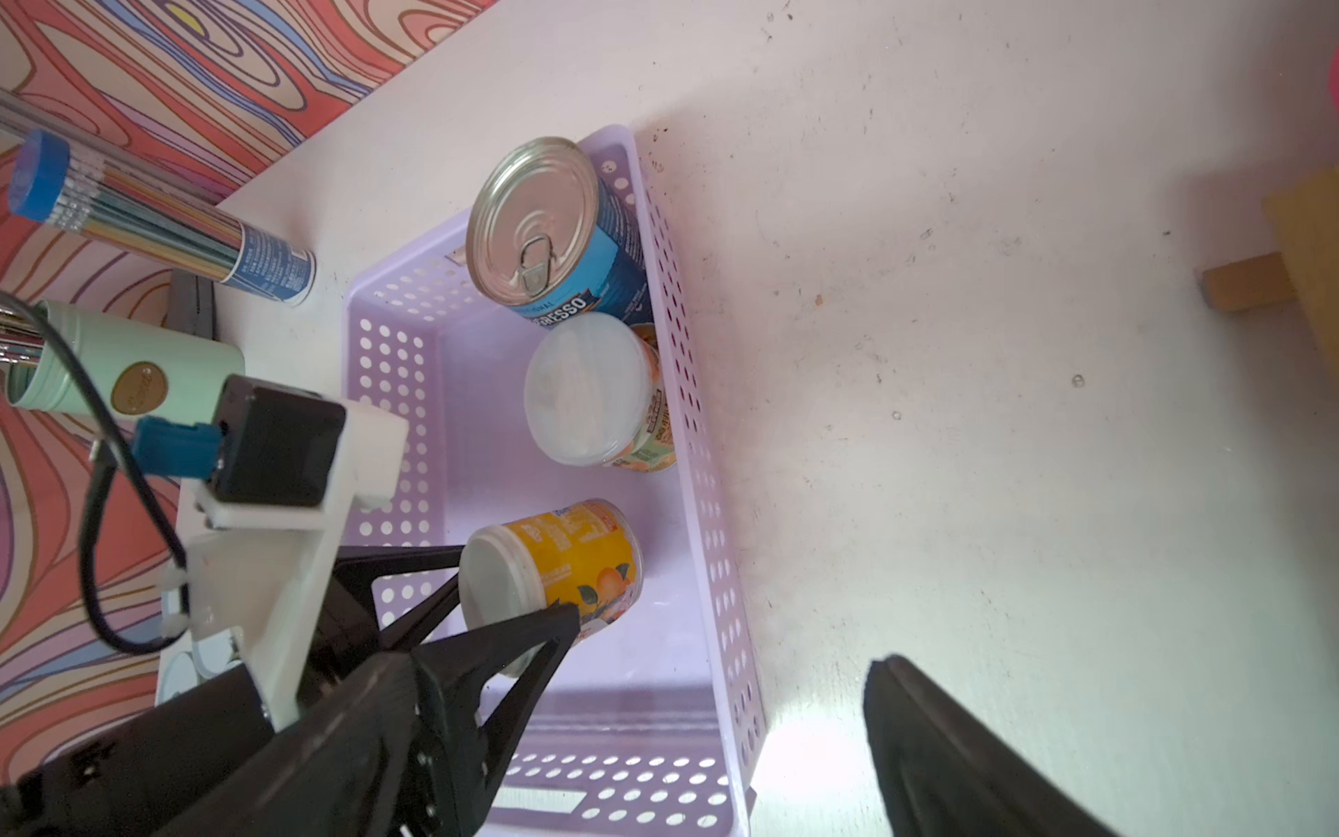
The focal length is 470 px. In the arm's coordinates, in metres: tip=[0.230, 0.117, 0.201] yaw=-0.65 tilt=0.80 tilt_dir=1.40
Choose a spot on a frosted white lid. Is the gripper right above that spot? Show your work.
Frosted white lid: pixel (587, 387)
Where the gripper would land: (794, 588)
Offset right in the picture ≈ -0.086 m
Offset up in the picture ≈ 0.097 m
Picture right, in the arm's axes = (cos(yaw), sin(yaw)) = (cos(-0.65), sin(-0.65)) = (0.796, -0.605)
Picture up, in the arm's axes = (-sin(yaw), cos(yaw)) = (0.605, 0.796)
Move = offset right × picture right + offset up × picture up = -0.086 × (0.796, -0.605) + 0.097 × (0.605, 0.796) = (-0.010, 0.129) m
Target = tip + move = (0.230, 0.117) + (-0.010, 0.129) = (0.220, 0.246) m
Length of the move = √((-0.010)² + 0.129²) = 0.129 m
Lined up (within 0.02 m)? 0.129 ≥ 0.02, so no
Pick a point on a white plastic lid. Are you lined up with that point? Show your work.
White plastic lid: pixel (500, 578)
Where the gripper would land: (794, 588)
Offset right in the picture ≈ -0.117 m
Offset up in the picture ≈ 0.008 m
Picture right, in the arm's axes = (cos(yaw), sin(yaw)) = (cos(-0.65), sin(-0.65)) = (0.796, -0.605)
Picture up, in the arm's axes = (-sin(yaw), cos(yaw)) = (0.605, 0.796)
Move = offset right × picture right + offset up × picture up = -0.117 × (0.796, -0.605) + 0.008 × (0.605, 0.796) = (-0.088, 0.077) m
Target = tip + move = (0.230, 0.117) + (-0.088, 0.077) = (0.142, 0.194) m
Length of the move = √((-0.088)² + 0.077²) = 0.117 m
Lined up (within 0.02 m)? 0.117 ≥ 0.02, so no
